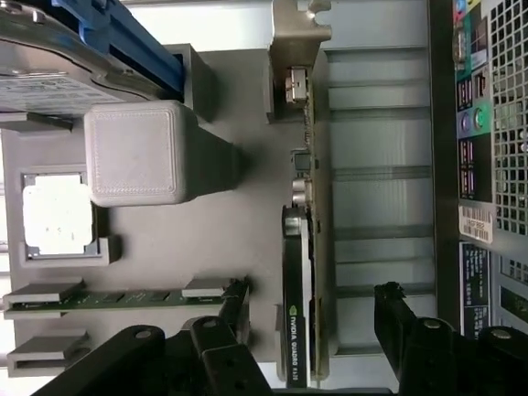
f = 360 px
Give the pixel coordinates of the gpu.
<305, 199>
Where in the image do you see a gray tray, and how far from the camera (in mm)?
<247, 234>, 241 mm
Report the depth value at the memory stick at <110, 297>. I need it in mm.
227 mm
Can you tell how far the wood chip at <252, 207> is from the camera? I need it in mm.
The camera can't see the wood chip from here.
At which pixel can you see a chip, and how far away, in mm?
<57, 216>, 225 mm
